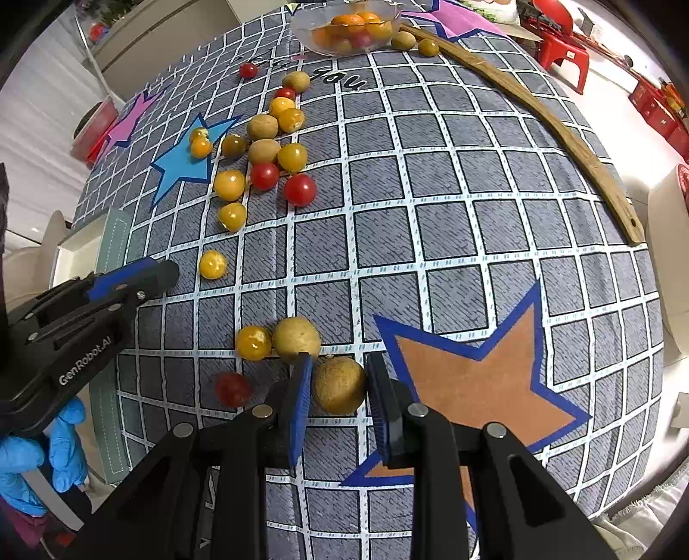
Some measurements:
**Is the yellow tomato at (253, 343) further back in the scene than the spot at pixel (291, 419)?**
Yes.

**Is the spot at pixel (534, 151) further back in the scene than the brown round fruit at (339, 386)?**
Yes.

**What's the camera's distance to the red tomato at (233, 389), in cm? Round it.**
14 centimeters.

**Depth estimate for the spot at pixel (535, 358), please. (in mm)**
120 millimeters.

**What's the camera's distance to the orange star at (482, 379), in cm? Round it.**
13 centimeters.

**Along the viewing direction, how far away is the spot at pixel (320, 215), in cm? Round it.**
17 centimeters.

